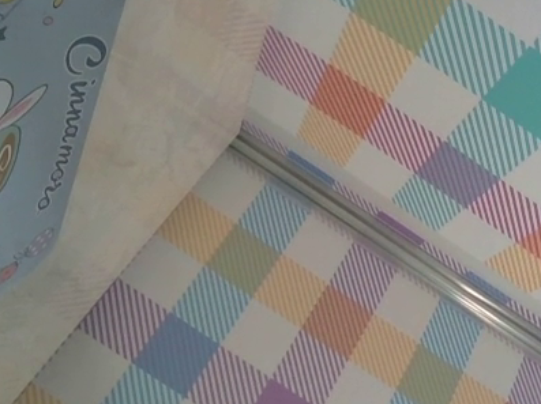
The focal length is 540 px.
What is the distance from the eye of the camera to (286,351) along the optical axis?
2.589 feet

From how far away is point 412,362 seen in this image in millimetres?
818

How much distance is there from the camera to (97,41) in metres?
0.193

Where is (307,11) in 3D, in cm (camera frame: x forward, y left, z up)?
(63.6, -4.4, 22.0)

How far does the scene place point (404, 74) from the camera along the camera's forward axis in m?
0.627

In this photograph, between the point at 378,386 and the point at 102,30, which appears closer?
the point at 102,30

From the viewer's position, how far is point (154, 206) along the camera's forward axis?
2.219 ft

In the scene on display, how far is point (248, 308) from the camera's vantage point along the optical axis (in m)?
0.807

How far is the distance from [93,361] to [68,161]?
577 millimetres

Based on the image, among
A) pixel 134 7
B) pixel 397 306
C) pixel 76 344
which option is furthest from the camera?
pixel 397 306

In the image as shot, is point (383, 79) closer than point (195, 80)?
No

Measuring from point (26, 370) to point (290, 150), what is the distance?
1.597ft

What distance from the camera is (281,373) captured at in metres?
0.773

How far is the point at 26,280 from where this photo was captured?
0.464 m

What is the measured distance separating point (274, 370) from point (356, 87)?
16.37 inches

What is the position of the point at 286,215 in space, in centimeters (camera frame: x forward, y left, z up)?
(88.8, -2.8, -2.3)

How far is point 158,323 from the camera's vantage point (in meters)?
0.770

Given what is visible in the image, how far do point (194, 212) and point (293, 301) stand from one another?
0.684ft

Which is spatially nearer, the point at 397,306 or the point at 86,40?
the point at 86,40

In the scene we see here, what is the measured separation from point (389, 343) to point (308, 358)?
0.446 ft

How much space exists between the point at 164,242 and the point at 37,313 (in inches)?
11.89

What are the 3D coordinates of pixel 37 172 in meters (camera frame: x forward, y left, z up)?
(0.210, 0.087, 0.011)

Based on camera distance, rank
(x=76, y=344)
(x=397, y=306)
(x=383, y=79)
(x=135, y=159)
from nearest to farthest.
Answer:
(x=135, y=159) → (x=383, y=79) → (x=76, y=344) → (x=397, y=306)
